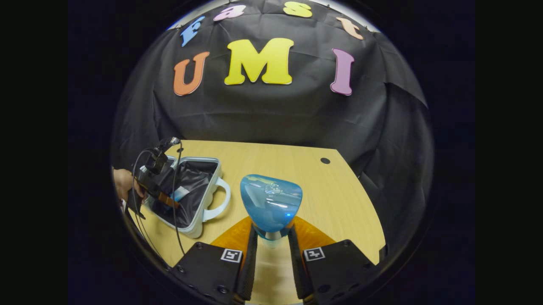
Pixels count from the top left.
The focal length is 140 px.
Does the spot at (344,75) lie beyond 270 mm of the camera?
Yep.

Is the spot at (252,236) more than 200 mm from where the picture was taken?
Nope.

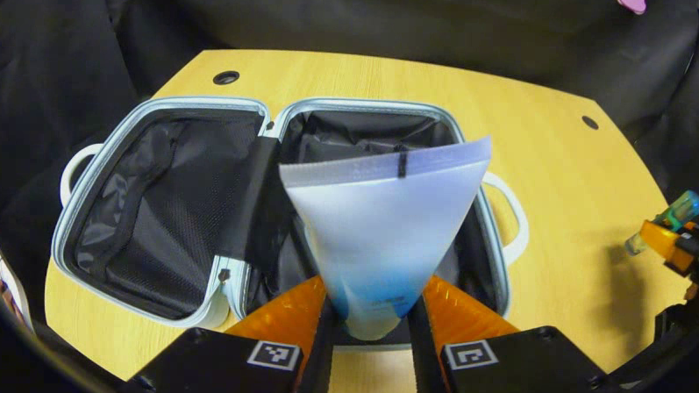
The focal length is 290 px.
Does the spot at (549,38) lie beyond 800 mm of the camera?
Nope.

Is the spot at (578,165) more than 200 mm from where the picture was taken?
Yep.

